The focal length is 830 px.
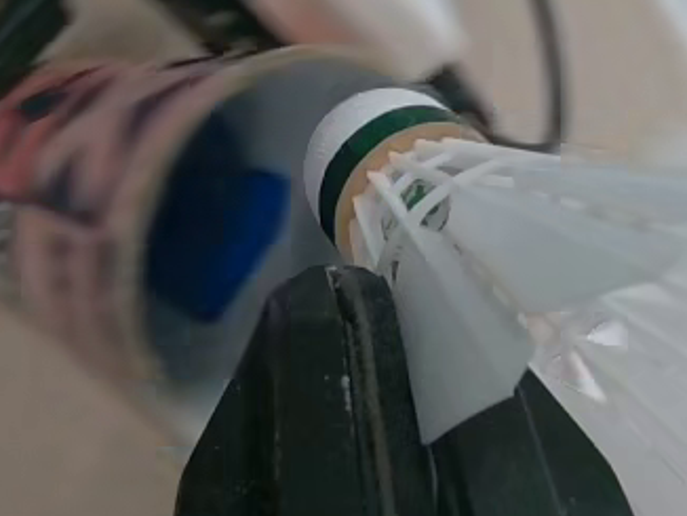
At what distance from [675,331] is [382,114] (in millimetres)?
43

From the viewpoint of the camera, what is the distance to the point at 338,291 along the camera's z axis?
78 mm

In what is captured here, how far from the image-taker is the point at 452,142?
9.7 cm

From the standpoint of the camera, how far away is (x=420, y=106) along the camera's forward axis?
0.358 feet

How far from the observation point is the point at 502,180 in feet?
0.285

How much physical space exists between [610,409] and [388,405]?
1.76 inches

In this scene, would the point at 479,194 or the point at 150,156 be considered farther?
the point at 150,156

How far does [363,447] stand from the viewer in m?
0.063

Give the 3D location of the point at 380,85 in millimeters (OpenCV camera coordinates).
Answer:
(5, -27, 127)

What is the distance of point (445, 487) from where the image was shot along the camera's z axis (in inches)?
2.45

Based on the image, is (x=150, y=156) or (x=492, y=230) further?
(x=150, y=156)

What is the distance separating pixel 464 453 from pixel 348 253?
0.045 metres

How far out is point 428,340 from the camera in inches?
2.89

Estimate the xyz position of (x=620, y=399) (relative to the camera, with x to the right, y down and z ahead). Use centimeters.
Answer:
(3.2, 1.6, 10.0)

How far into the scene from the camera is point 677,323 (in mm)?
91

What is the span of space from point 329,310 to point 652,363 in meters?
0.042

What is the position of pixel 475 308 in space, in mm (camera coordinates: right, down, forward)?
(12, 4, 75)

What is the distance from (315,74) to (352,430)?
73 mm

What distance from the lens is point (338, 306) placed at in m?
0.076
